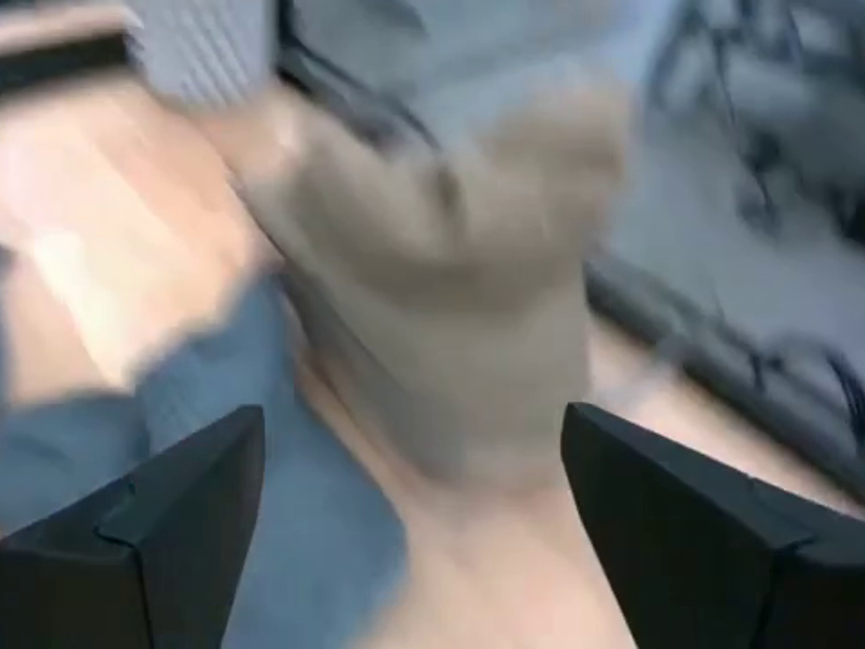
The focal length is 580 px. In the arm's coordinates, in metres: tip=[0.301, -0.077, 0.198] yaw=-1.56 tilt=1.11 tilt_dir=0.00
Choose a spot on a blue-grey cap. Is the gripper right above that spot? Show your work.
Blue-grey cap: at (300, 503)
Where the gripper would land: below the picture
Offset right in the picture: about -0.032 m
Offset up in the picture: about 0.060 m
Picture right, in the arm's axes = (cos(yaw), sin(yaw)) = (cos(-1.56), sin(-1.56)) = (0.011, -1.000)
Picture up, in the arm's axes = (-sin(yaw), cos(yaw)) = (1.000, 0.011)
Move = offset right * picture right + offset up * picture up = -0.032 * (0.011, -1.000) + 0.060 * (1.000, 0.011) = (0.060, 0.033) m
Goal = tip + move = (0.301, -0.077) + (0.060, 0.033) = (0.361, -0.044) m
Length of the move = sqrt(0.060^2 + 0.033^2) = 0.068 m
Lined up (within 0.02 m)? 0.068 >= 0.02, so no
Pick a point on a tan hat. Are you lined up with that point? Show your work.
Tan hat: at (478, 291)
Where the gripper would land: below the picture
Offset right in the picture: about 0.048 m
Offset up in the picture: about 0.133 m
Picture right, in the arm's axes = (cos(yaw), sin(yaw)) = (cos(-1.56), sin(-1.56)) = (0.011, -1.000)
Picture up, in the arm's axes = (-sin(yaw), cos(yaw)) = (1.000, 0.011)
Move = offset right * picture right + offset up * picture up = 0.048 * (0.011, -1.000) + 0.133 * (1.000, 0.011) = (0.134, -0.047) m
Goal = tip + move = (0.301, -0.077) + (0.134, -0.047) = (0.435, -0.124) m
Length of the move = sqrt(0.134^2 + (-0.047)^2) = 0.142 m
Lined up (within 0.02 m)? 0.142 >= 0.02, so no
